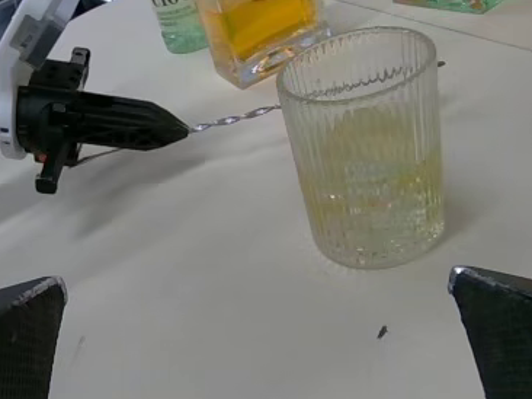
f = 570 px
(1) would the little yellowish liquid @ (371, 187) be more than 15 cm across
a: Yes
b: No
Solution: b
